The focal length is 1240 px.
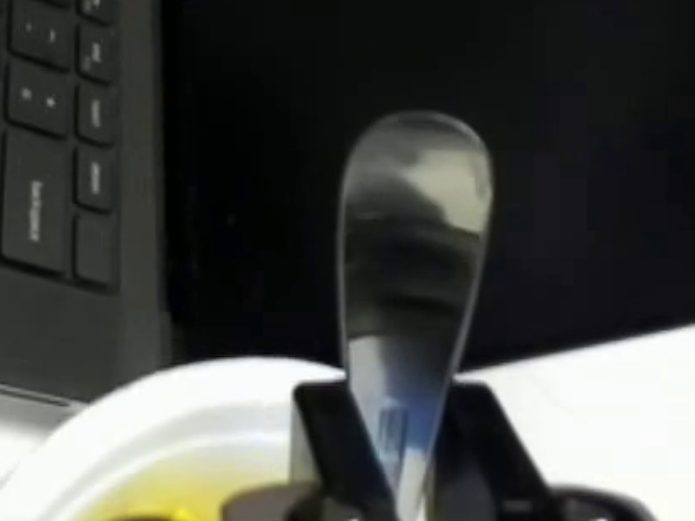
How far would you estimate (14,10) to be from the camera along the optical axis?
289mm

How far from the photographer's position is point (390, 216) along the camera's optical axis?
6.62 inches

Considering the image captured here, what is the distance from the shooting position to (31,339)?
0.836ft

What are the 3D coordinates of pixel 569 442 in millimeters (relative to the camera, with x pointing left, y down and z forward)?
(-65, 55, 384)

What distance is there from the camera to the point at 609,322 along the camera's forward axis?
0.252 m

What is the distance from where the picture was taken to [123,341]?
27.1 cm

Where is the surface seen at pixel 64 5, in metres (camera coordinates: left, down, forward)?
(0.070, -0.063, 0.303)

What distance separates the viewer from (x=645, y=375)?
42.8cm

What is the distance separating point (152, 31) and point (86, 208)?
65 millimetres

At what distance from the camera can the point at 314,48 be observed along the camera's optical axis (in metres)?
0.305

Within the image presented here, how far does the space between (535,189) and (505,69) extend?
30mm

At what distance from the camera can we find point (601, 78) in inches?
10.65

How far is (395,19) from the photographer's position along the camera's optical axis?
29.8 centimetres

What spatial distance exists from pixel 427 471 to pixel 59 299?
0.400 feet

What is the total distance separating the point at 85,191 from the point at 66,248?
0.61 inches

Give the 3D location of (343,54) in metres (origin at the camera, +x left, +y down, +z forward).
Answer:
(0.002, -0.049, 0.301)

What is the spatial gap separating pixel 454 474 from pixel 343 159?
5.67 inches
